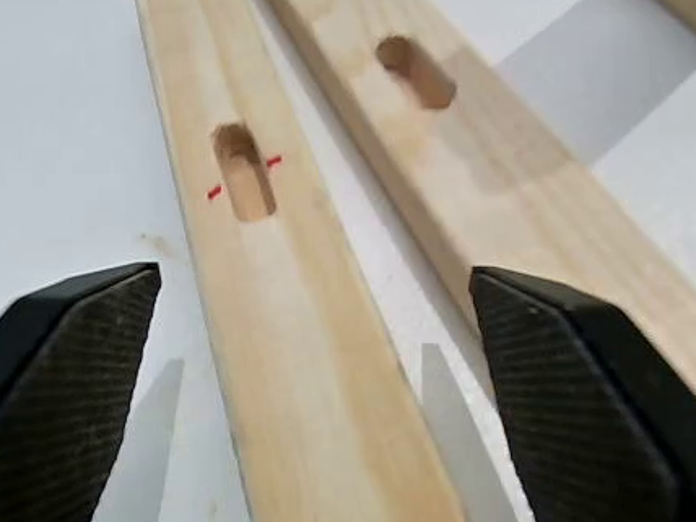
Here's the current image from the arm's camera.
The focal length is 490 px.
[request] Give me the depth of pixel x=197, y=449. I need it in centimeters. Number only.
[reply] 12.1
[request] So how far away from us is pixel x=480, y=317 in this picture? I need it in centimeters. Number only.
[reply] 9.8
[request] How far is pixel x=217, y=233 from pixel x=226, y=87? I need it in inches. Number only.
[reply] 2.0
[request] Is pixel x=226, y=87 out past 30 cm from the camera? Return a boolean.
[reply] False
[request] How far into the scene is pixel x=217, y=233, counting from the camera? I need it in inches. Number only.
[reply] 4.9
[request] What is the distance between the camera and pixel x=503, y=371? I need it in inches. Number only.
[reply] 3.5
